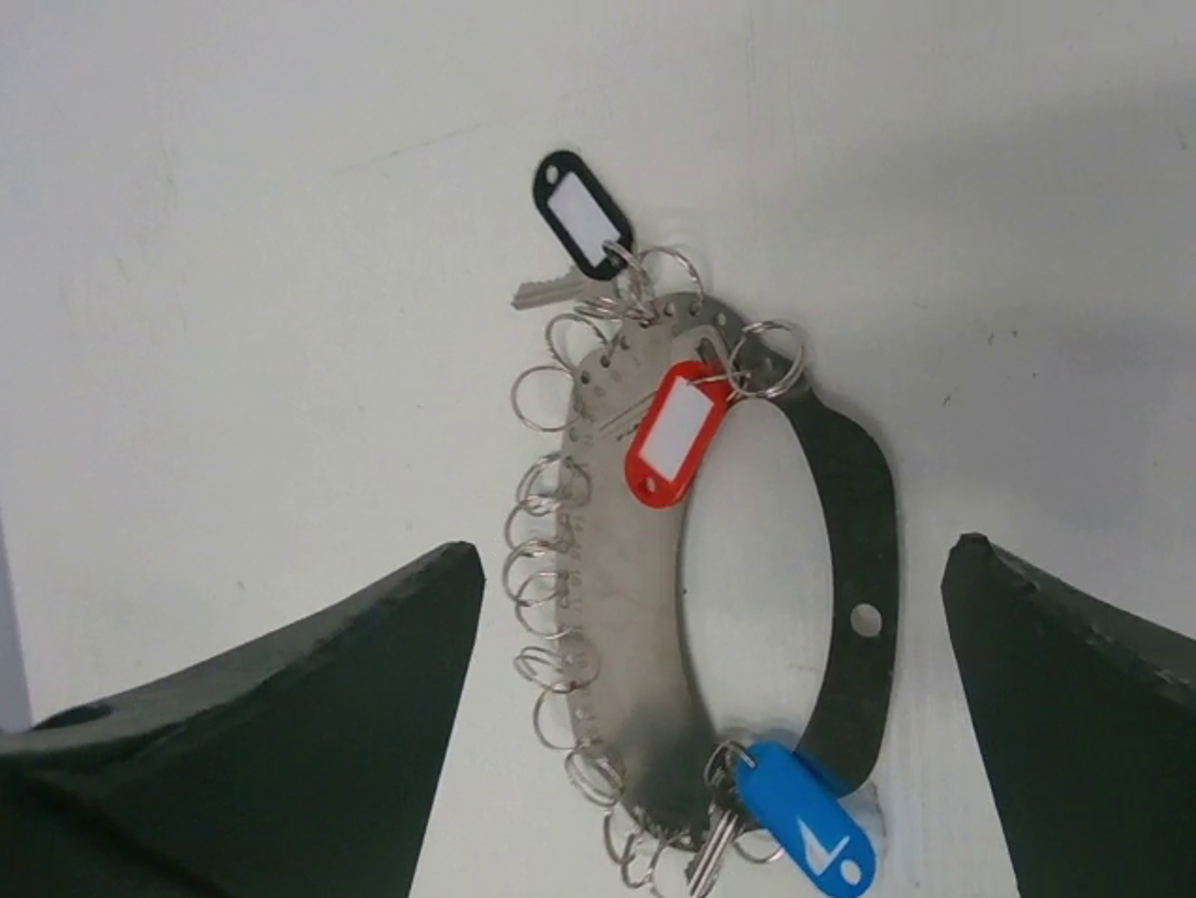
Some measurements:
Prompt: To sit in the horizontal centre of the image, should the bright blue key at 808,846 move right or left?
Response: Left

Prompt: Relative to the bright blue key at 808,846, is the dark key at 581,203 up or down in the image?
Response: Up

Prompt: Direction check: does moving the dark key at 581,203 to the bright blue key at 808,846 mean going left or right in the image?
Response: Right

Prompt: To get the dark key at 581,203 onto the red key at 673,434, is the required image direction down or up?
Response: Down

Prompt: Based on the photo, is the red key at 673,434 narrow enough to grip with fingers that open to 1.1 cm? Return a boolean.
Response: False

